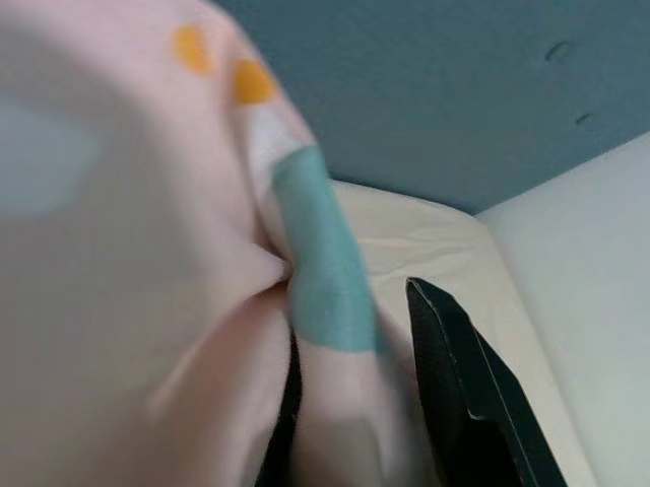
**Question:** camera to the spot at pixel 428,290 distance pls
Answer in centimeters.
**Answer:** 9.3 centimetres

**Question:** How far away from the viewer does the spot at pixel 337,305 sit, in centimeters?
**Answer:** 7.5 centimetres

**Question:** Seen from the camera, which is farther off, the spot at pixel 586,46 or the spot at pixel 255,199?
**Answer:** the spot at pixel 586,46

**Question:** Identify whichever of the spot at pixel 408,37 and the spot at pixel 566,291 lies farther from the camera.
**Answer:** the spot at pixel 566,291

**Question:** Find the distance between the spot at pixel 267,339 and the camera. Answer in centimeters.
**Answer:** 7.5 centimetres

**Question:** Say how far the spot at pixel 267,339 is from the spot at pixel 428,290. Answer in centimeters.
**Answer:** 3.9 centimetres

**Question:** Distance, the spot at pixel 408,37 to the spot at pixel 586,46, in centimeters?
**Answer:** 19.3 centimetres

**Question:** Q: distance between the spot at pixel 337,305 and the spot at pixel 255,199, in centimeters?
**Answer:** 3.1 centimetres

